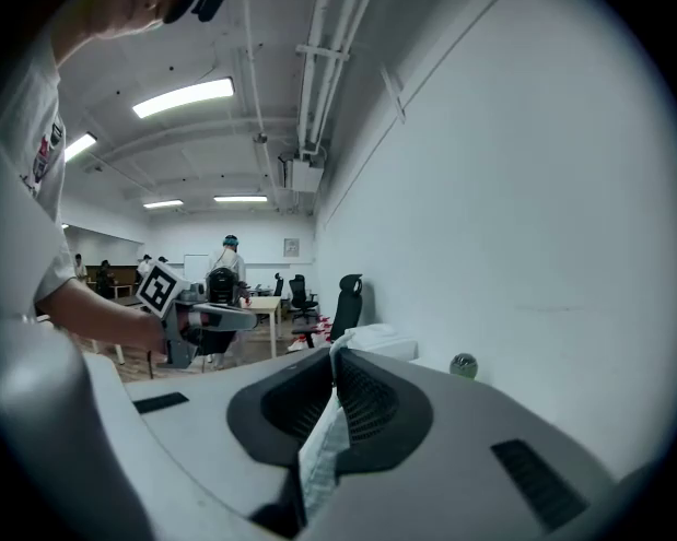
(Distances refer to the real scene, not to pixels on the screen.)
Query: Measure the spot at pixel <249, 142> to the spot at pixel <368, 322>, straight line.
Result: 3.57 m.
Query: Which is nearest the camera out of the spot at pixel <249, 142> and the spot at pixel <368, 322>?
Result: The spot at pixel <368, 322>.
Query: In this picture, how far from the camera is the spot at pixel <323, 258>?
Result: 3.71 m.
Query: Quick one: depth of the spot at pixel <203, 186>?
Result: 3.31 m.
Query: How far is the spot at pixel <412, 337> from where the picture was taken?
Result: 0.80 m.
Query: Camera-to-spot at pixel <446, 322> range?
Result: 0.61 m.
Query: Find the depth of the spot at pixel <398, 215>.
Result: 0.95 m.
